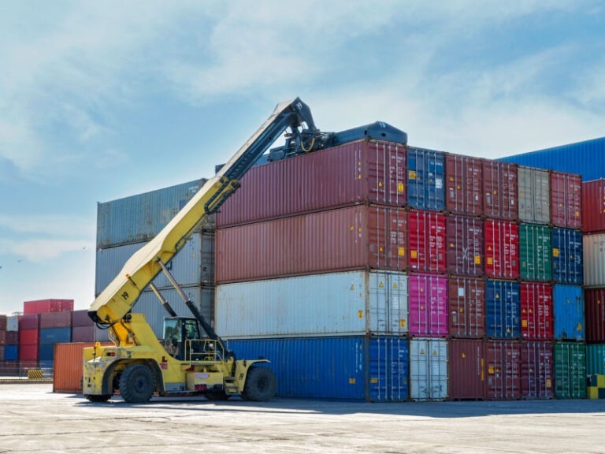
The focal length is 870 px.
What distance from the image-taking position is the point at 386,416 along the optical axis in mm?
23609

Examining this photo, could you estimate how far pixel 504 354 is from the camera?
1379 inches

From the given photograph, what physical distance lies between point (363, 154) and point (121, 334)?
10.8m

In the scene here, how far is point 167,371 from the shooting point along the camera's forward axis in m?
29.2

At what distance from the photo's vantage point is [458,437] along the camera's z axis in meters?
17.1

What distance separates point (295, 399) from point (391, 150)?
10163 mm

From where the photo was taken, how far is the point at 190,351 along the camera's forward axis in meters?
30.2

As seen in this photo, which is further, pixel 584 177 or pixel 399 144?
pixel 584 177

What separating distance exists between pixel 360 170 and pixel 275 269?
19.3ft

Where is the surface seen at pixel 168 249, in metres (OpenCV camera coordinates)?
(-4.74, 0.79, 30.73)

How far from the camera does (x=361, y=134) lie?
114 feet

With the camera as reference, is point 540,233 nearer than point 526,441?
No

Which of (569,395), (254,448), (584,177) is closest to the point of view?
(254,448)

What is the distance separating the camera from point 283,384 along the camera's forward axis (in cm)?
3400

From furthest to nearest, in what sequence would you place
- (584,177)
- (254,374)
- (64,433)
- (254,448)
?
(584,177) > (254,374) > (64,433) > (254,448)

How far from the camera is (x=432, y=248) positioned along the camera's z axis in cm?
3359

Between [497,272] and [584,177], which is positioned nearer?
[497,272]

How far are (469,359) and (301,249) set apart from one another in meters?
7.81

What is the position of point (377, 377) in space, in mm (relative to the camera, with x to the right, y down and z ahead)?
(2699, 5385, 31281)

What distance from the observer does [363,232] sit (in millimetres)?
31672

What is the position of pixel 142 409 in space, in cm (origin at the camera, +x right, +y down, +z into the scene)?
(-465, 531, 2539)

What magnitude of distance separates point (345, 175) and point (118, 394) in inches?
537

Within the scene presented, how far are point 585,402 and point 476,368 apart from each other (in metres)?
4.53
